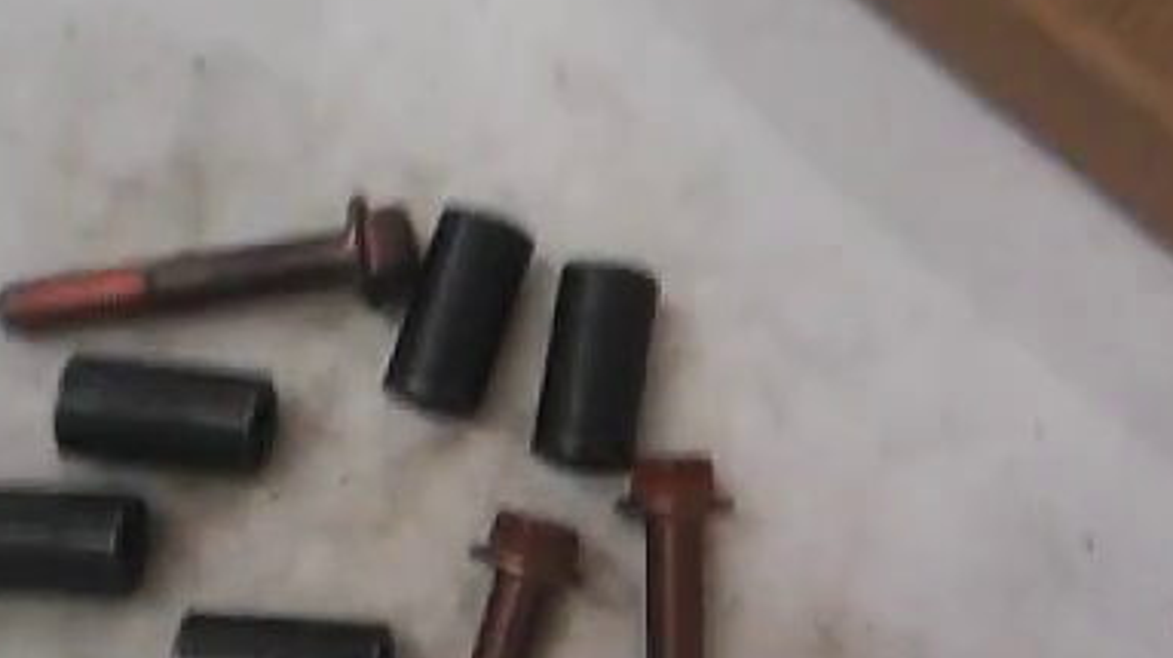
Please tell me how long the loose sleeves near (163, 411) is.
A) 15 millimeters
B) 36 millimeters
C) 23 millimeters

B) 36 millimeters

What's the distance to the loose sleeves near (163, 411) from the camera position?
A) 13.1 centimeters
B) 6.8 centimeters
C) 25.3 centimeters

C) 25.3 centimeters

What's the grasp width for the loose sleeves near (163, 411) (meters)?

0.018 meters

